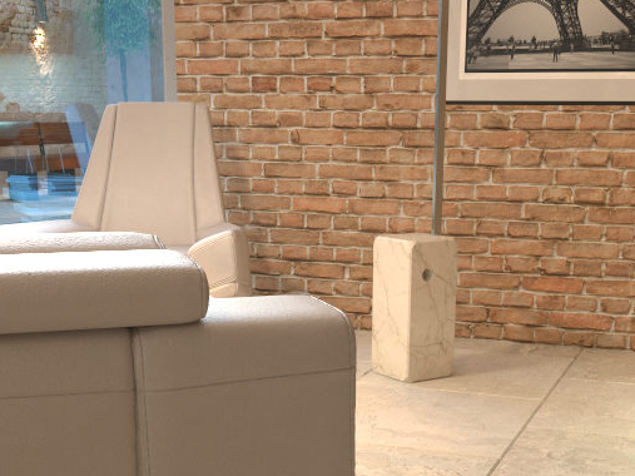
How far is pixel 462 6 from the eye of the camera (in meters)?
4.63

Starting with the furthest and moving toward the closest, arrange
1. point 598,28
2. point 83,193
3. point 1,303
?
point 83,193
point 598,28
point 1,303

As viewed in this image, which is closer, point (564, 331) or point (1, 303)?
point (1, 303)

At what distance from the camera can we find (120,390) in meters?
1.65

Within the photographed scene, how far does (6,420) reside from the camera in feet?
5.25

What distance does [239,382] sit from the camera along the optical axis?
5.57 ft

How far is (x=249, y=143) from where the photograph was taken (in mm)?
5056

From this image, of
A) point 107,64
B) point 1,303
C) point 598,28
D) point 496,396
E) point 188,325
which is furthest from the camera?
point 107,64

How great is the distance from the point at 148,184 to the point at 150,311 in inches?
124

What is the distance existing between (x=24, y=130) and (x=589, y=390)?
3165 mm

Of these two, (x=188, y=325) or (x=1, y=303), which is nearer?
(x=1, y=303)

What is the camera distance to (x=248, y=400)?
5.60 feet

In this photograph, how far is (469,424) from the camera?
343 centimetres

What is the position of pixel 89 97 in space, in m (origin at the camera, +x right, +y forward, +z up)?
(-1.10, 5.45, 0.66)

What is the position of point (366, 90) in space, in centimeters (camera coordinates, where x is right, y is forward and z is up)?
(21, 483, 61)

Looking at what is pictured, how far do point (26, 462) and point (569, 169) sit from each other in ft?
10.9

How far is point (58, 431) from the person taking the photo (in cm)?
163

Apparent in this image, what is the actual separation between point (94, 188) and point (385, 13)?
4.68 feet

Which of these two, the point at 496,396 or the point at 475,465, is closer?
the point at 475,465

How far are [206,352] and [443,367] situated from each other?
8.10 feet

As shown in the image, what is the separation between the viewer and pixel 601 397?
12.4 ft

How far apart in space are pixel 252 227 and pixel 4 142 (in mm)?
1453

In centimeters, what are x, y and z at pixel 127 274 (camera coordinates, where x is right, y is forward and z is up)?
(-28, 164, -6)
